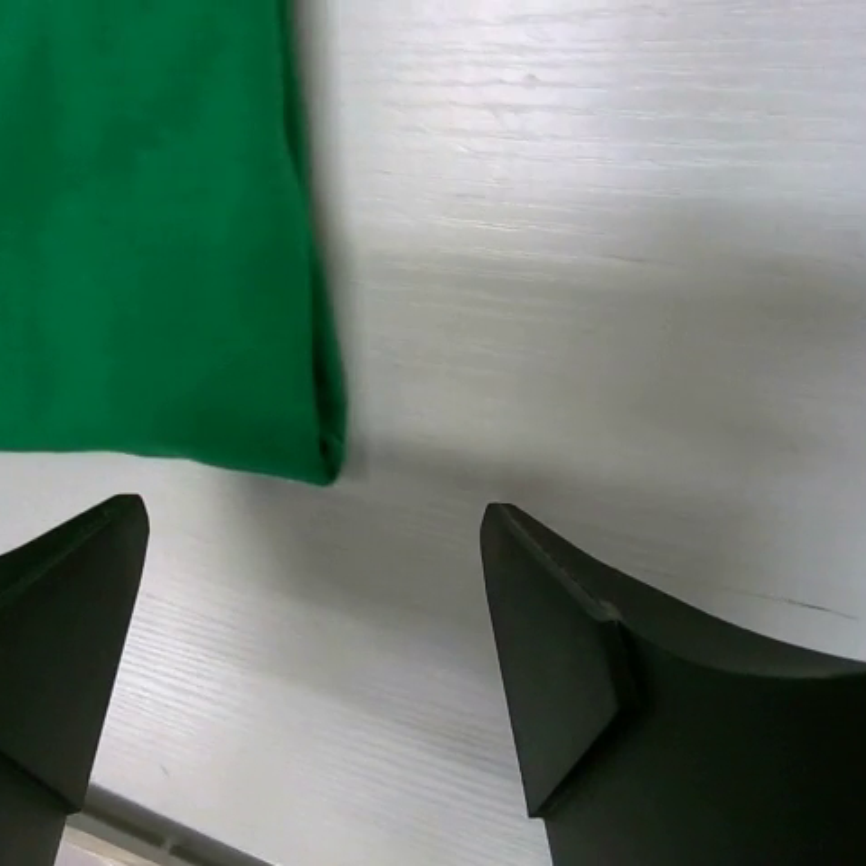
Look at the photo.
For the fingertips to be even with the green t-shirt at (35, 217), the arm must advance 6.6 cm.
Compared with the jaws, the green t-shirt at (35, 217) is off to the left.
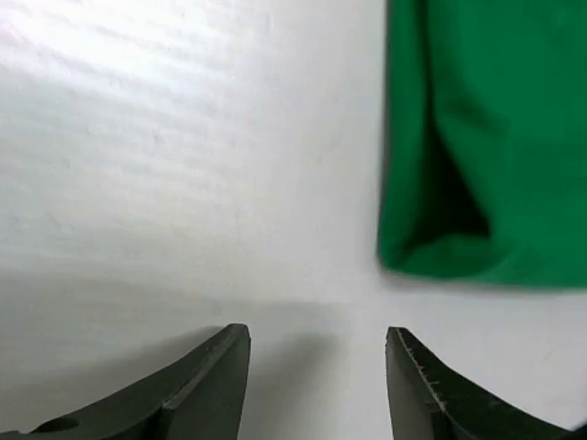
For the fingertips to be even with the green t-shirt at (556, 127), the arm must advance 9.4 cm.
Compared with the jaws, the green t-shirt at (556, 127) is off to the right.
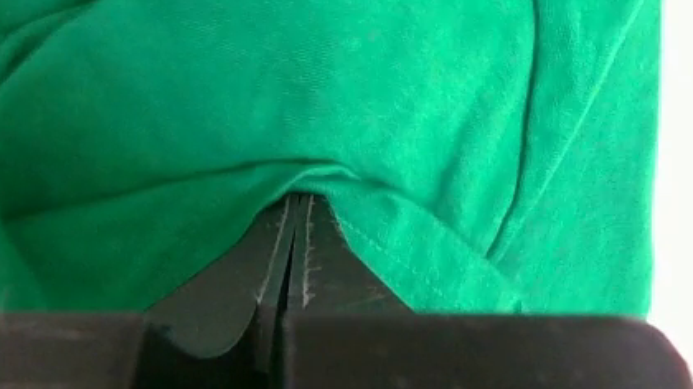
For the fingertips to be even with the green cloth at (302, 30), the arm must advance 2.1 cm.
